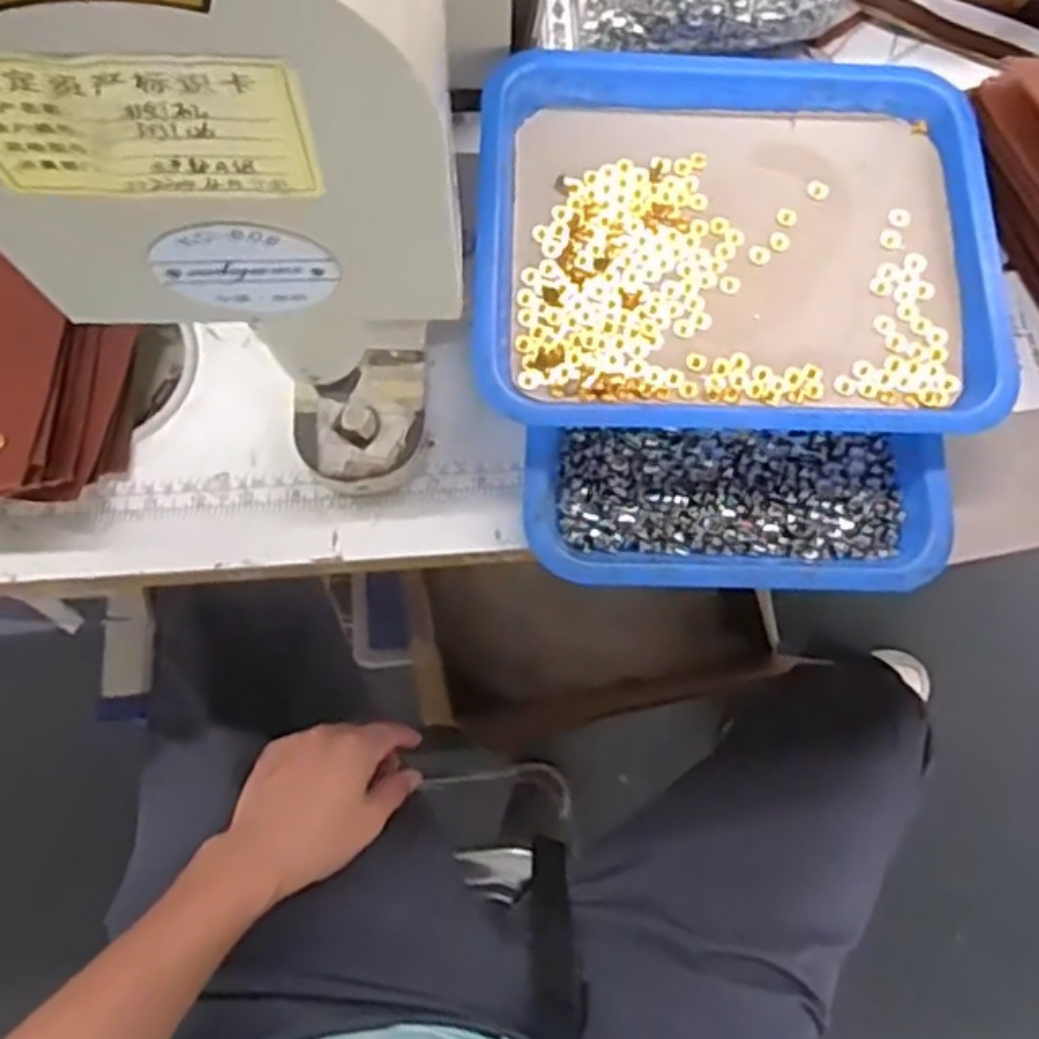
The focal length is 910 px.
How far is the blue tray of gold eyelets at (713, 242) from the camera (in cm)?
50.1
